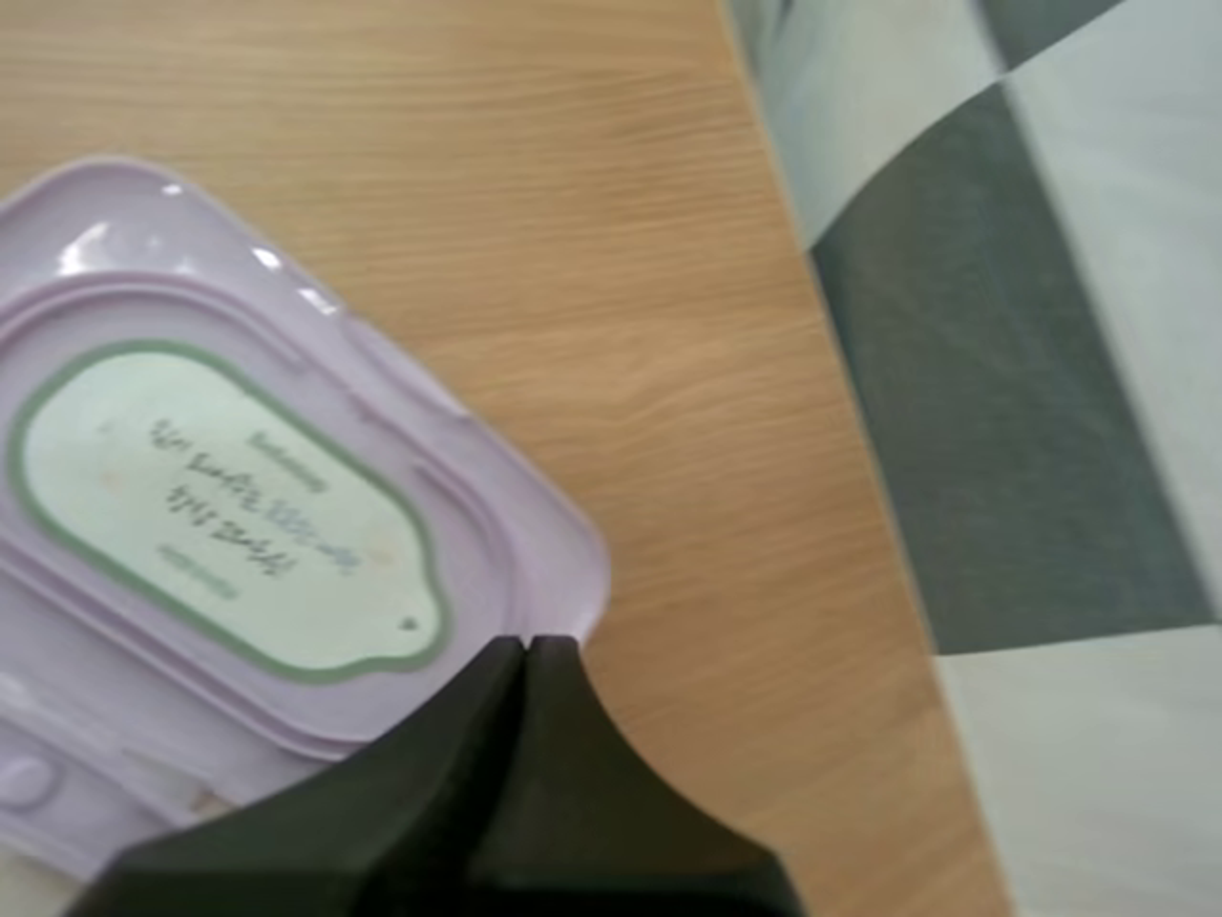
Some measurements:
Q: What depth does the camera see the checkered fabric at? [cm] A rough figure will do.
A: 21
